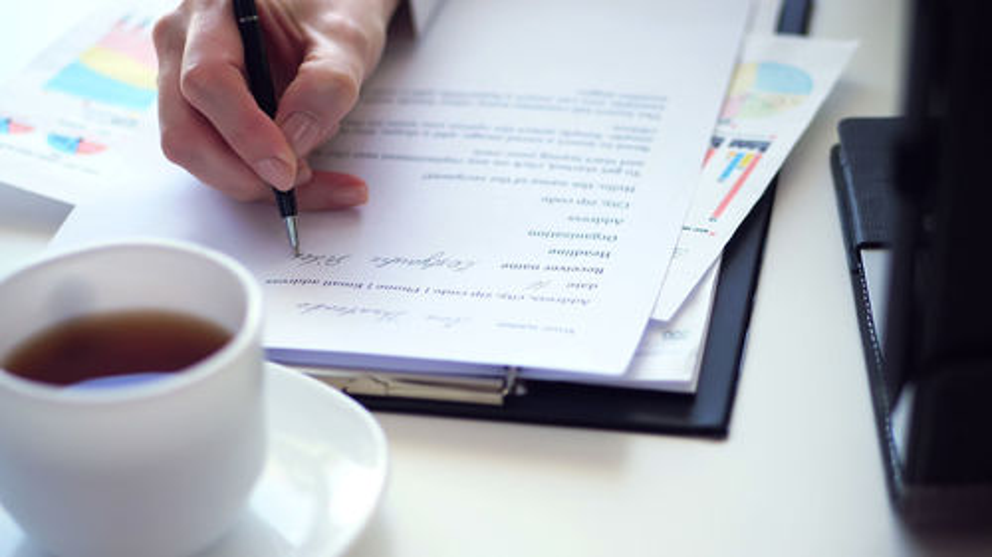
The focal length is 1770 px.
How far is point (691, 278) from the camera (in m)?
0.743
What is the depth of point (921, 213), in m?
0.610
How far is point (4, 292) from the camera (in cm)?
61.4
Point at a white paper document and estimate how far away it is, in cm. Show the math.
Pixel: (750, 147)
Endpoints: (657, 318), (808, 40)
Size in the image = √((808 − 657)² + (318 − 40)²) = 316 px
Physical size ≈ 15.0 cm
Distance = focal length × physical size ÷ size in the image = 1770 × 15.0 ÷ 316 = 84.0 cm
